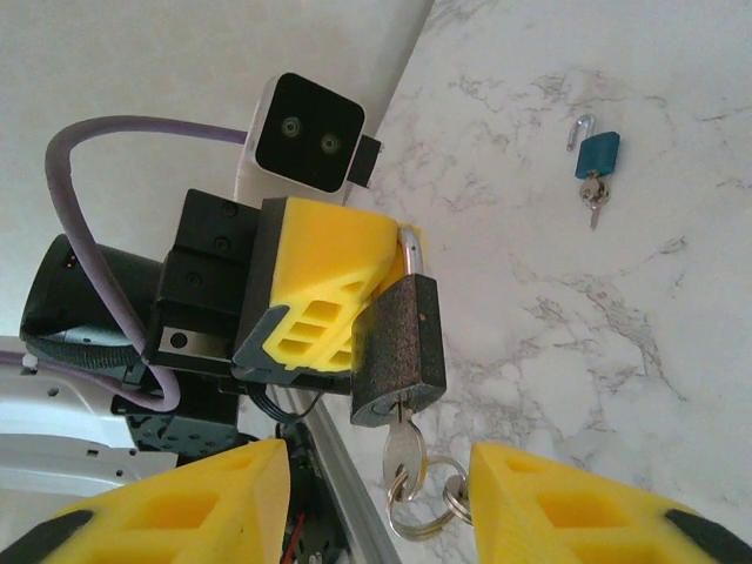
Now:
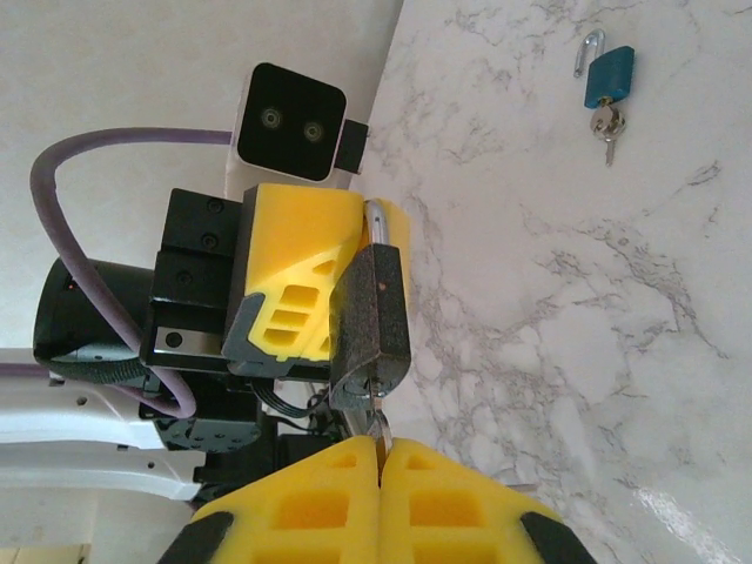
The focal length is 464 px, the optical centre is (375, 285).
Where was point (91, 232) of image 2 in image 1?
hidden
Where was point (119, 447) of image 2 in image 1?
[89, 451]
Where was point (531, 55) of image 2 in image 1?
[528, 126]
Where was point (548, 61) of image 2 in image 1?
[543, 133]
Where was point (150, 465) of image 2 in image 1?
[119, 474]
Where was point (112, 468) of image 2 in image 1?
[81, 470]
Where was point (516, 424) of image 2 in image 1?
hidden
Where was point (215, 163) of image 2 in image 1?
[211, 181]
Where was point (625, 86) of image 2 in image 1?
[611, 164]
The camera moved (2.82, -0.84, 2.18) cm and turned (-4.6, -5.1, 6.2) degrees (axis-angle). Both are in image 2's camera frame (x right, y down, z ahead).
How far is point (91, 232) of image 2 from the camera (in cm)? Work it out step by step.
In image 1: hidden, so can't triangulate
Estimated depth ≈ 60.6 cm
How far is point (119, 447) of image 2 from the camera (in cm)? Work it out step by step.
In image 1: (89, 451)
Lens distortion: small
Corrected for the turn = (89, 451) rotated by (4.6, 5.1, -6.2) degrees = (166, 429)
Disparity in x = 166 - 119 = 47 px
Pixels from centre = 166 - 375 = -209 px
Depth = (focal length · move right - pixels from centre · move ahead) / disparity = (464 · 2.82 - (-209) · 2.18) / 47 = (1308.48 - (-455.62)) / 47 = 1764.1 / 47 = 37.5 cm
